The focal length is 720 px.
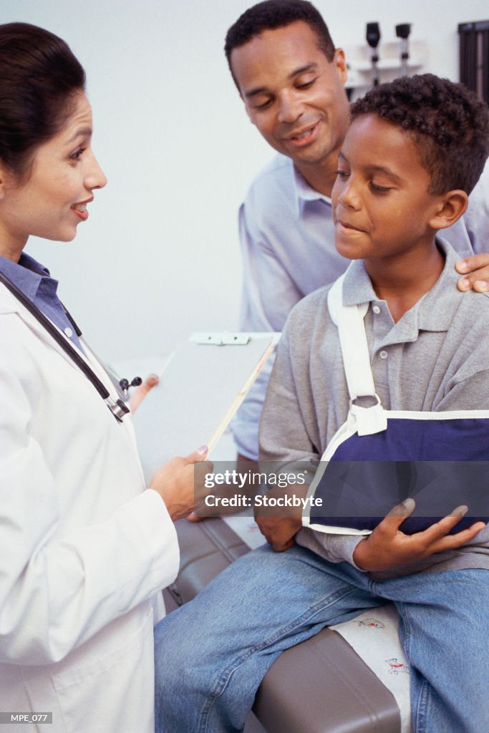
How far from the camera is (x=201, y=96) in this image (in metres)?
3.12

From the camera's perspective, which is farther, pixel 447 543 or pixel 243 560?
pixel 243 560

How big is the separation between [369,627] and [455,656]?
0.20m

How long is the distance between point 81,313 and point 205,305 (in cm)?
57

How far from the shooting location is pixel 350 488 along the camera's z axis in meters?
1.17

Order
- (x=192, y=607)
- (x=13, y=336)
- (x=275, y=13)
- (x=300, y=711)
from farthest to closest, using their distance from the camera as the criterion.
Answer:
(x=275, y=13)
(x=192, y=607)
(x=300, y=711)
(x=13, y=336)

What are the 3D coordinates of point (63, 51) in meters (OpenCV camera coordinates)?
(-0.24, -0.42, 0.96)

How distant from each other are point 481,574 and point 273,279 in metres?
1.07

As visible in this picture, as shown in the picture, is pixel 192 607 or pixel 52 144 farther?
pixel 192 607

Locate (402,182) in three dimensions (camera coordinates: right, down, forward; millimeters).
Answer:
(258, -300, 1179)

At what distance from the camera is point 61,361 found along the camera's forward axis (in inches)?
37.8

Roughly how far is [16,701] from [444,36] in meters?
2.98

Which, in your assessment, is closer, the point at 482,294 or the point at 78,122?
the point at 78,122

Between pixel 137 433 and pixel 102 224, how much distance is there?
212 centimetres

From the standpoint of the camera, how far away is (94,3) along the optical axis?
2.77m

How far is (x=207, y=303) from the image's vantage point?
3.41 metres

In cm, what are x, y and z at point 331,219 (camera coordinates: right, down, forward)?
(22, -37, 182)

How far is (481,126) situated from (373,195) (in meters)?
0.22

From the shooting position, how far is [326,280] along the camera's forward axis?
1886 millimetres

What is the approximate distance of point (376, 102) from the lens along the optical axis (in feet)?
3.96

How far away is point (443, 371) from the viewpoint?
3.86 feet

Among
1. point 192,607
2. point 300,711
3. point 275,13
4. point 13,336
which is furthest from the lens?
point 275,13

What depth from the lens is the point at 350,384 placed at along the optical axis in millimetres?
1205
